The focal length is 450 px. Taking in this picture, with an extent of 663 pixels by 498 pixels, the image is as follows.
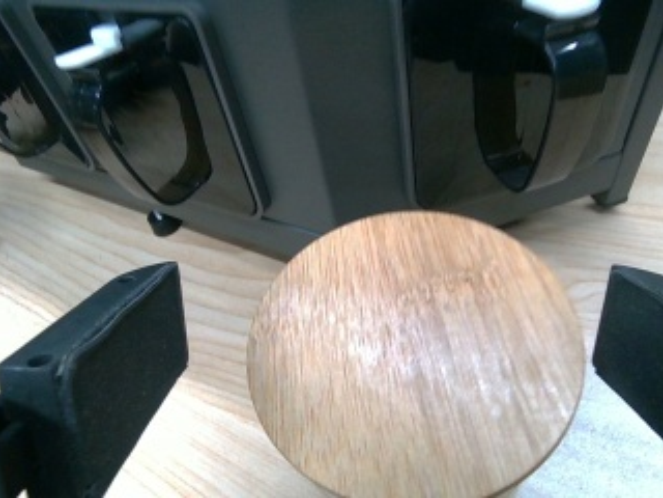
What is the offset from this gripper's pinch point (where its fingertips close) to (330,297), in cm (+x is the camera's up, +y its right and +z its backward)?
(-0.4, -1.3, 1.2)

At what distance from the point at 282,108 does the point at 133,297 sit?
0.084 metres

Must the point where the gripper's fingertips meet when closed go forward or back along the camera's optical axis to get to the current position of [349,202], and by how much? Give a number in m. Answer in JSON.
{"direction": "forward", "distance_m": 0.052}

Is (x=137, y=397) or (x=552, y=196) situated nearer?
(x=137, y=397)

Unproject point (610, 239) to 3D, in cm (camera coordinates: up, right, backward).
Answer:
(0.4, 12.8, -20.1)

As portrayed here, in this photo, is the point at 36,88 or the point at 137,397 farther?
the point at 36,88

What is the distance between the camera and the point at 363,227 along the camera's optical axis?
11.2cm

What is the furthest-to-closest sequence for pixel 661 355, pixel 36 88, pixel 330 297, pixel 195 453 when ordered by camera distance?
1. pixel 36 88
2. pixel 195 453
3. pixel 330 297
4. pixel 661 355

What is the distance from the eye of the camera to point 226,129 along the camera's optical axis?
15.5 cm

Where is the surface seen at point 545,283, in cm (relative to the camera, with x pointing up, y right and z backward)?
(-0.7, 4.5, -9.2)

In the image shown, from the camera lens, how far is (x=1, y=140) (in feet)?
0.735

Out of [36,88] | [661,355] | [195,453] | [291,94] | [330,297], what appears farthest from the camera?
[36,88]

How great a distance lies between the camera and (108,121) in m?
0.149

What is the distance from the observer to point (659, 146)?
0.234 meters

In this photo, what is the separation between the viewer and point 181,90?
0.154m

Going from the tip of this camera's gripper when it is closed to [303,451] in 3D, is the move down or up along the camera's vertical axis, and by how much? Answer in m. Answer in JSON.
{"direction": "down", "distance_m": 0.029}

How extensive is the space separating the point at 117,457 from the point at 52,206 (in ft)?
0.914

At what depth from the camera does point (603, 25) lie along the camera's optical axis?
13.5cm

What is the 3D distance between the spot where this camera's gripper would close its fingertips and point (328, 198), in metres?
0.057

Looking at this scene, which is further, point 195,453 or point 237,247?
point 237,247

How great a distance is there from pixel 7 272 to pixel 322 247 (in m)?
0.239

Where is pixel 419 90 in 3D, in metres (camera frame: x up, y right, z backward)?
(0.048, 0.026, -0.134)

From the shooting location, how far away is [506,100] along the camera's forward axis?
0.147 meters

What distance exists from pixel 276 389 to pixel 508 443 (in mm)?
43

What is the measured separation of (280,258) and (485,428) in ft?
0.545

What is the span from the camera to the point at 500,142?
0.159 m
